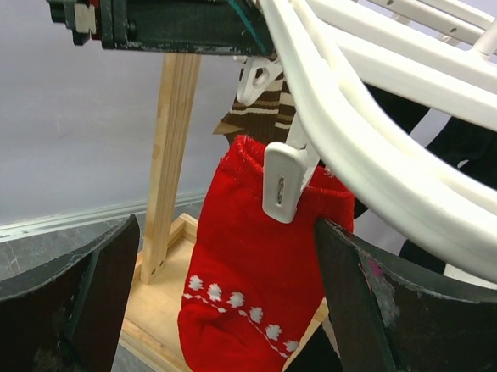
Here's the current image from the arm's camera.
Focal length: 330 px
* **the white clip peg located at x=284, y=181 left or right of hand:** Right
